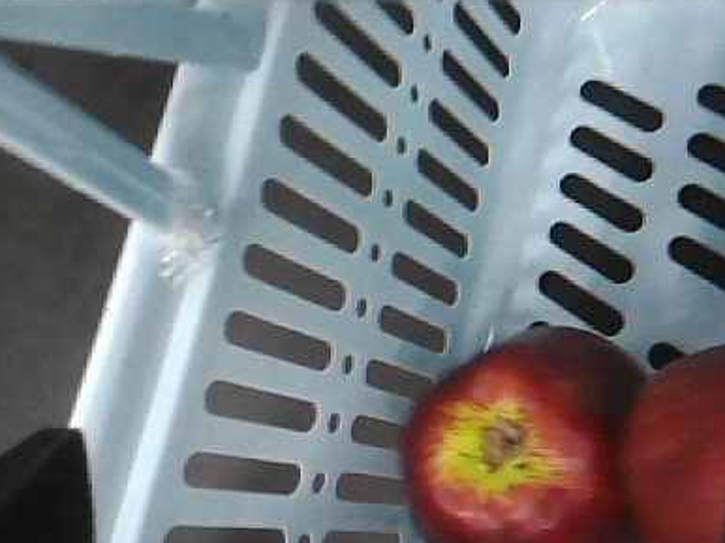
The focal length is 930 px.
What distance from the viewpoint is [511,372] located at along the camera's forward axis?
0.780 feet

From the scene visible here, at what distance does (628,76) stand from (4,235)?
28.8 cm

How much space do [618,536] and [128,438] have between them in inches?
4.58

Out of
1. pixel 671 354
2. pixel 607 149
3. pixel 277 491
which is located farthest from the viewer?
pixel 607 149

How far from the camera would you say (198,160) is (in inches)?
8.13

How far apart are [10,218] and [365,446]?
25.2cm

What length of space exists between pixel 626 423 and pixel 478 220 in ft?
0.332

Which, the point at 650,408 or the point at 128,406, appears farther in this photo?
the point at 650,408

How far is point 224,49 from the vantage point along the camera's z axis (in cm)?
20.0

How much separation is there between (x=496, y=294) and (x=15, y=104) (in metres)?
0.193

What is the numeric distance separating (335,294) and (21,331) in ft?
0.701

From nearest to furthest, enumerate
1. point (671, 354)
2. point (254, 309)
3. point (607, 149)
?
point (254, 309), point (671, 354), point (607, 149)

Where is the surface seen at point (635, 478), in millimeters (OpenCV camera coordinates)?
(64, 49, 217)

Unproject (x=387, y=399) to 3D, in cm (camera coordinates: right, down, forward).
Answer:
(0.8, 3.8, 27.7)

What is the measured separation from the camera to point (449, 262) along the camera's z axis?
0.982 ft

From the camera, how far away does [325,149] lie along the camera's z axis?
0.251 meters

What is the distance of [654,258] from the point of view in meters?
0.300

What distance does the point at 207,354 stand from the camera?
0.210 metres

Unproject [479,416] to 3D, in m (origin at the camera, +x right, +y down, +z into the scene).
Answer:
(0.030, 0.037, 0.235)

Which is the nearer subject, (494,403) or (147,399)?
(147,399)

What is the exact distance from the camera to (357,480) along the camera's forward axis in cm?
26.8

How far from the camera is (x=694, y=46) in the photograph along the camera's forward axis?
12.28 inches

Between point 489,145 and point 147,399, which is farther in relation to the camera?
point 489,145
